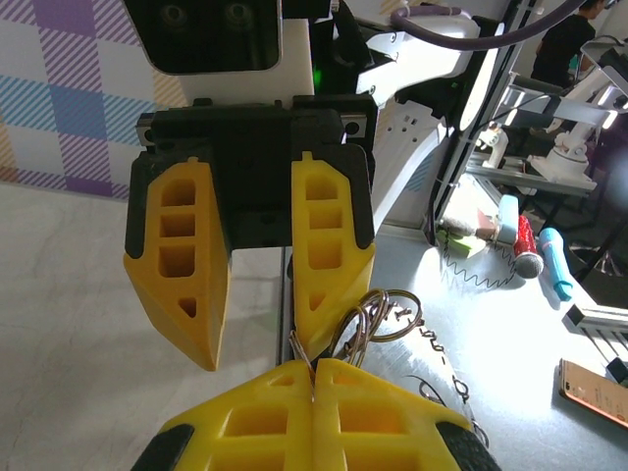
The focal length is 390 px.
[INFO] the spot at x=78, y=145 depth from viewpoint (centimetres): 72
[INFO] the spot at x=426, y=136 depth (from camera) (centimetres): 43
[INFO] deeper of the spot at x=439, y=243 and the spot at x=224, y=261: spot at x=439, y=243
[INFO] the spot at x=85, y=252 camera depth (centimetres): 58
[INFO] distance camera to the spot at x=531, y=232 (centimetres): 85
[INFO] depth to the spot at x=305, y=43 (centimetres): 14
